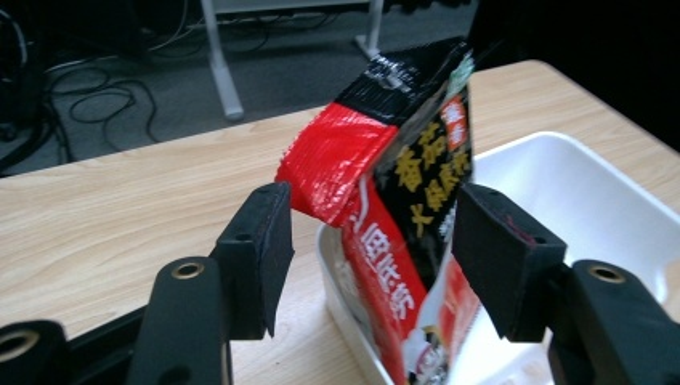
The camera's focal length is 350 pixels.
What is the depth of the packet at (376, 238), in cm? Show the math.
Real size ≈ 14.7 cm
Edge pixels: (372, 60), (380, 359)
Size in pixels = √((380 − 372)² + (359 − 60)²) = 299 px
Distance from the camera = focal length × real size ÷ size in pixels = 350 × 14.7 ÷ 299 = 17.2 cm
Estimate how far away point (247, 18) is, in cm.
186.7
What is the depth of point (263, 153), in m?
0.376
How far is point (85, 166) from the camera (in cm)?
34.5
